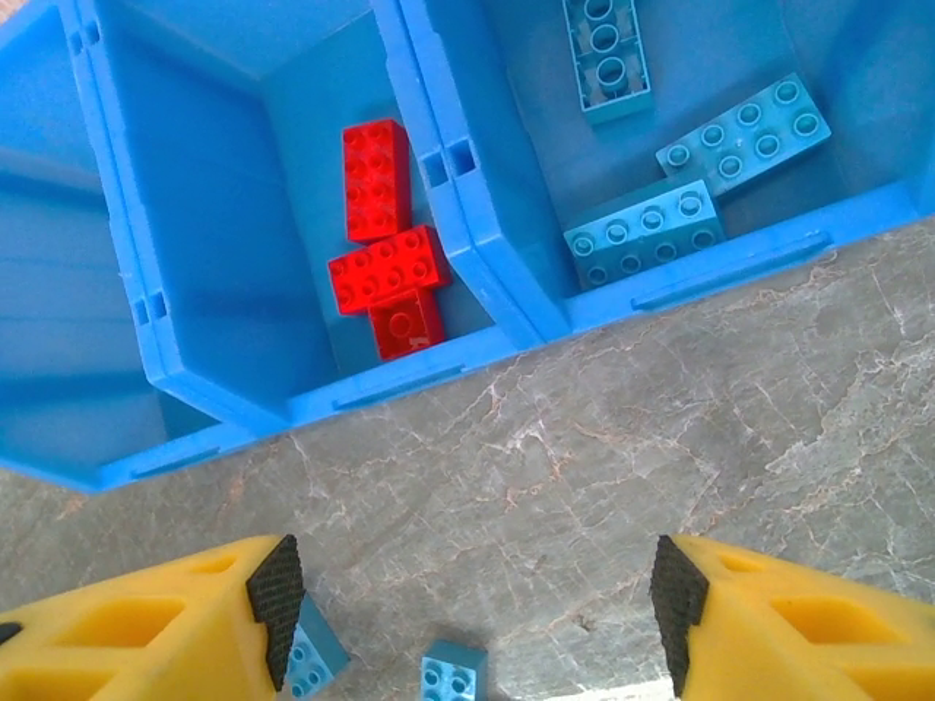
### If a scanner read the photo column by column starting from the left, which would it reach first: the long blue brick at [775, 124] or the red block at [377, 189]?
the red block

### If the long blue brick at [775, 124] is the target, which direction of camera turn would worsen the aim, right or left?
left

